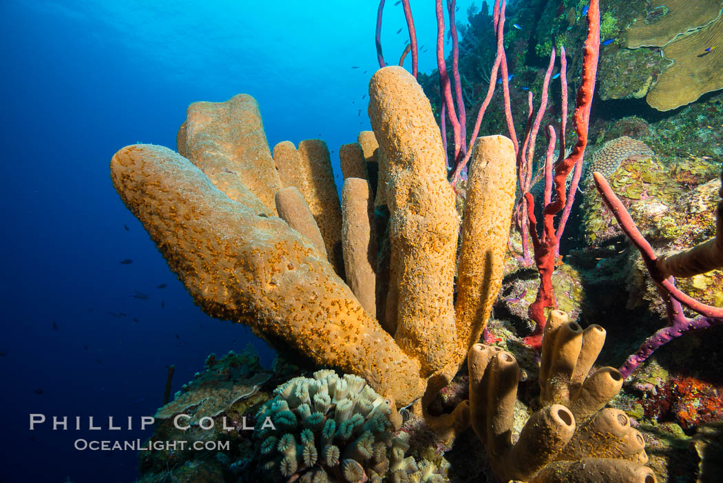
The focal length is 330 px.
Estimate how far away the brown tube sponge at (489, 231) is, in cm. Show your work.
Edges: (490, 135), (464, 354)
True size ≈ 40.6 cm
Size in pixels = √((490 - 464)² + (354 - 135)²) = 221 px
Depth = focal length · true size / size in pixels = 330 · 40.6 / 221 = 60.6 cm
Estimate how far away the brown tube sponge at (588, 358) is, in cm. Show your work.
Edges: (595, 324), (580, 385)
True size ≈ 10.0 cm
Size in pixels = √((595 - 580)² + (385 - 324)²) = 63 px
Depth = focal length · true size / size in pixels = 330 · 10.0 / 63 = 52.4 cm
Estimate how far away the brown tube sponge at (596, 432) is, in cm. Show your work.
Edges: (556, 457), (646, 461)
True size ≈ 11.6 cm
Size in pixels = √((646 - 556)² + (461 - 457)²) = 90 px
Depth = focal length · true size / size in pixels = 330 · 11.6 / 90 = 42.5 cm
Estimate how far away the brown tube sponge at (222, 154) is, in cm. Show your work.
Edges: (246, 94), (247, 207)
True size ≈ 30.0 cm
Size in pixels = √((247 - 246)² + (207 - 94)²) = 113 px
Depth = focal length · true size / size in pixels = 330 · 30.0 / 113 = 87.6 cm
